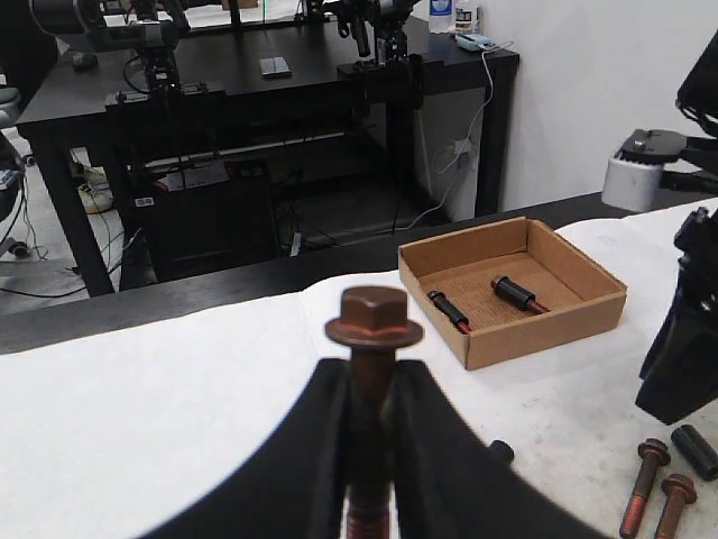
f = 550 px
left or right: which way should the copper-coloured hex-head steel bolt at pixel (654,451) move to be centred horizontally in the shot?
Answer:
left
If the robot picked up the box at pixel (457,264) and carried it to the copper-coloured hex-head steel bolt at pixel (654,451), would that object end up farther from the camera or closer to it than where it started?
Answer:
closer
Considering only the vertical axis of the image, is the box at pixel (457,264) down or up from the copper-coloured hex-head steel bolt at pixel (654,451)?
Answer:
up
